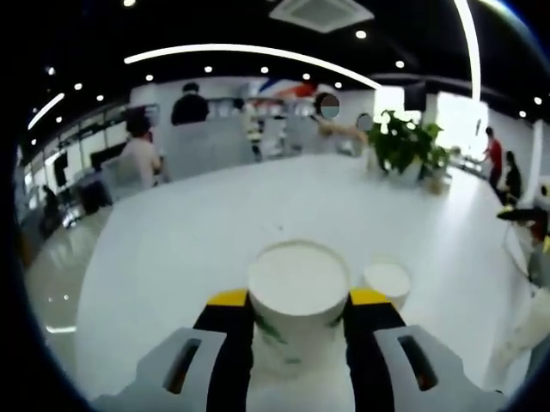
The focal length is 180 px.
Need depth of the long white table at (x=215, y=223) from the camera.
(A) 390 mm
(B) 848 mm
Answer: A
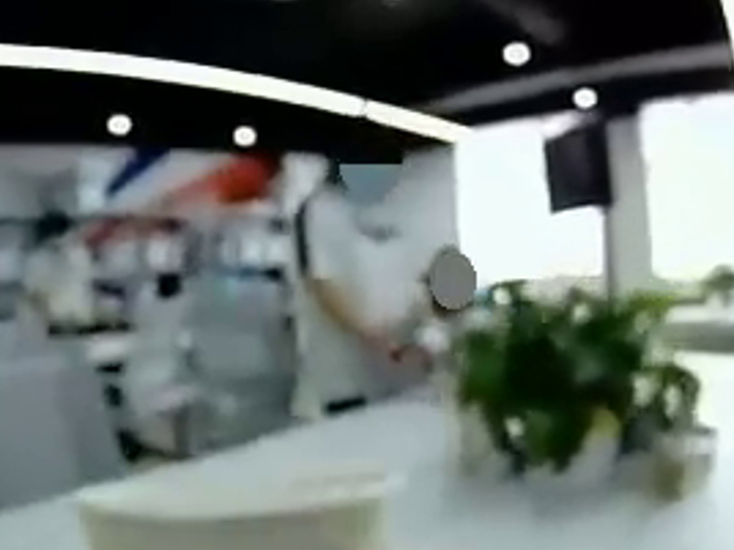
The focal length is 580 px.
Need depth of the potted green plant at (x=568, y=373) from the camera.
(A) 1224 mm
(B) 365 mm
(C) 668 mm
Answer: C
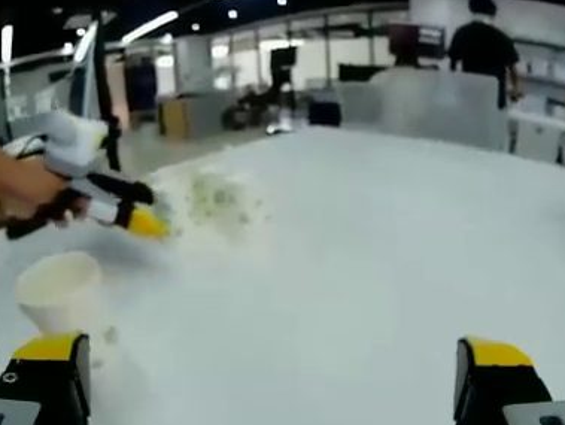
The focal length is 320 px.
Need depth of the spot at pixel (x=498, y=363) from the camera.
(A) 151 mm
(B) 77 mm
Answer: B
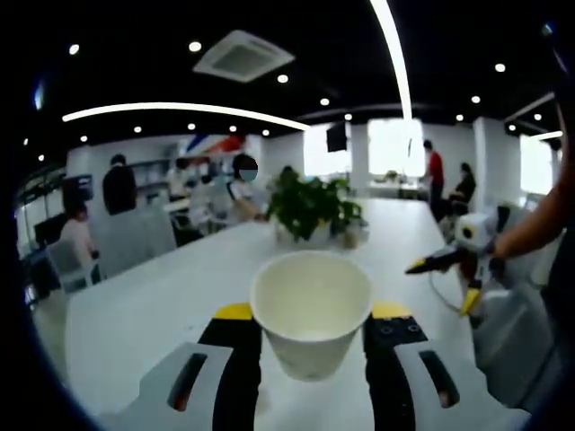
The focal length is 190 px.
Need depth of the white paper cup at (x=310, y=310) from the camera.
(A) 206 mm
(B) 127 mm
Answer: B
